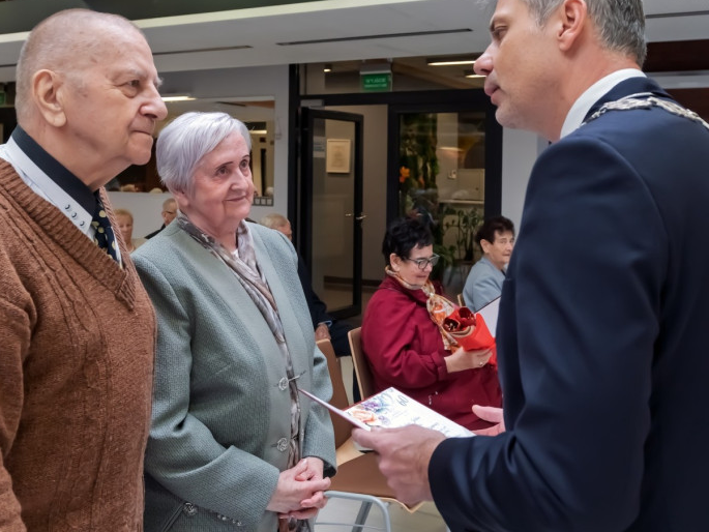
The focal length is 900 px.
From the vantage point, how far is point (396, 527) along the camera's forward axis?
168 inches

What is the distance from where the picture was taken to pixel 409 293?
3.61m

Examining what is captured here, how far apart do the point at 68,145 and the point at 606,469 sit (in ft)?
2.94

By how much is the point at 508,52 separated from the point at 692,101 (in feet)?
26.5

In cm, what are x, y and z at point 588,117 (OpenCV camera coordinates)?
(28, -18, 113)

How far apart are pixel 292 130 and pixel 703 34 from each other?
14.4ft

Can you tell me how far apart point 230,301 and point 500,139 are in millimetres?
6856

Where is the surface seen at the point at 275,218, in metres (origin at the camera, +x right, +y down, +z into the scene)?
(-0.52, -0.31, 5.91)

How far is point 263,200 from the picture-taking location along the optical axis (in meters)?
10.1

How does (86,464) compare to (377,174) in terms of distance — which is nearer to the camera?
(86,464)

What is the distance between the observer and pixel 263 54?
8373mm

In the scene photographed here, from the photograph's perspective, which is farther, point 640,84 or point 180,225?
point 180,225

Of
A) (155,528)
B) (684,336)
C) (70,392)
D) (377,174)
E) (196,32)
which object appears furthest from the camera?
(377,174)

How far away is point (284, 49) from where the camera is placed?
7.98m

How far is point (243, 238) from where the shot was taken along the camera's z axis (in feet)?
7.11

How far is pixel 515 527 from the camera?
40.2 inches

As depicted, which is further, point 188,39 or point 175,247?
point 188,39

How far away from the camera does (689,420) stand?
41.1 inches

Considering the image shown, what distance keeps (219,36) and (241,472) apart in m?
5.97

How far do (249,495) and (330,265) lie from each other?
27.8 feet

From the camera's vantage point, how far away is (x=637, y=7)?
1201mm

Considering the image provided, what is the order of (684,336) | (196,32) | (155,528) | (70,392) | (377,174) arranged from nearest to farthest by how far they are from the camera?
(684,336), (70,392), (155,528), (196,32), (377,174)

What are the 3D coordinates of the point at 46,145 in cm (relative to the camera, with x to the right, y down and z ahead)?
(-47, -18, 135)
